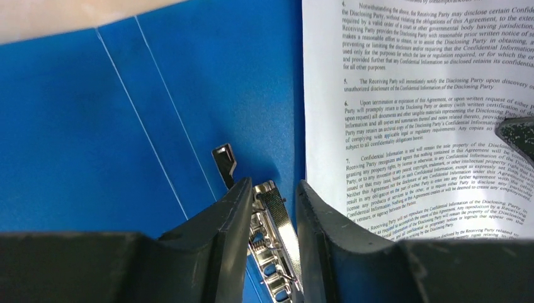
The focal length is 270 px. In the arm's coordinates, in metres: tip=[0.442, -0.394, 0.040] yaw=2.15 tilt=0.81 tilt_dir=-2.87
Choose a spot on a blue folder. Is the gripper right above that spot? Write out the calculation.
Blue folder: at (128, 94)
Going straight down, the gripper lands at: (265, 182)
Error right in the picture ≈ -0.071 m
Error up in the picture ≈ 0.049 m
Picture right, in the arm's axes = (cos(yaw), sin(yaw)) = (cos(2.15), sin(2.15)) = (-0.547, 0.837)
Picture up, in the arm's axes = (-sin(yaw), cos(yaw)) = (-0.837, -0.547)
Move = error right × picture right + error up × picture up = -0.071 × (-0.547, 0.837) + 0.049 × (-0.837, -0.547) = (-0.002, -0.086) m
Target = tip + move = (0.442, -0.394) + (-0.002, -0.086) = (0.440, -0.480) m
Distance to move = √((-0.002)² + (-0.086)²) = 0.086 m
Lined up (within 0.02 m)? 0.086 ≥ 0.02, so no
